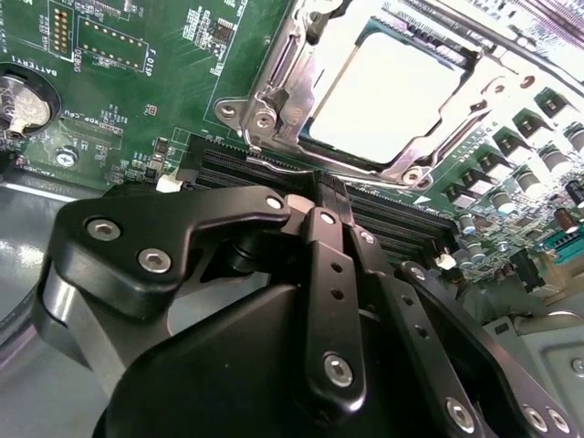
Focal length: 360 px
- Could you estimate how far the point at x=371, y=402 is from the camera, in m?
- 0.07 m
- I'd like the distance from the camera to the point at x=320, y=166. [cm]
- 15 cm
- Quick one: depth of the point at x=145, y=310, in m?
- 0.07 m
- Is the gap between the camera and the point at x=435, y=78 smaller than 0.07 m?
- Nope
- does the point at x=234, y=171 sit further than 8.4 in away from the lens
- Nope
